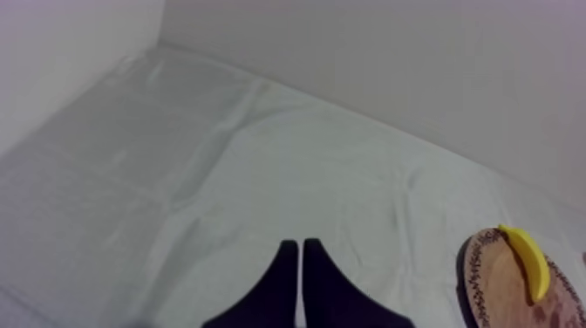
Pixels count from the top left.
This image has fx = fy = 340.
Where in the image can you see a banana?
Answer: (529, 262)
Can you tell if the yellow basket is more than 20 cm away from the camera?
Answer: There isn't a yellow basket in this view.
